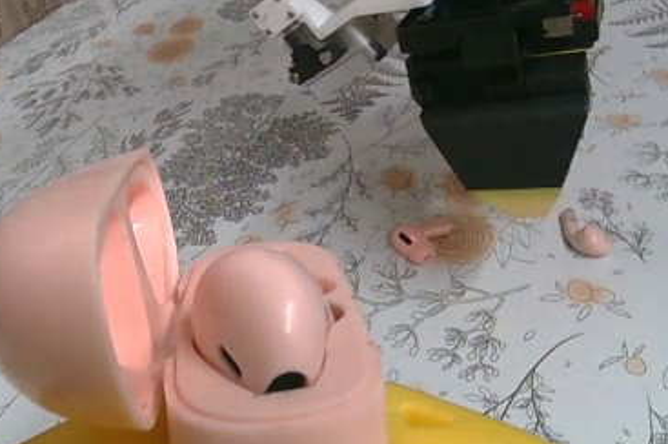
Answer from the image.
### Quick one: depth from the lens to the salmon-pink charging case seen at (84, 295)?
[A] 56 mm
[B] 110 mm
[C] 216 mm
A

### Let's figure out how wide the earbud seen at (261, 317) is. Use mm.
13 mm

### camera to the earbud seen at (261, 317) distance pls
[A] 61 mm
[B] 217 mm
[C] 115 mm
A

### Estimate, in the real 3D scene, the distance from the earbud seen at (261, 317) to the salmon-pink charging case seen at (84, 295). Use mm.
15 mm

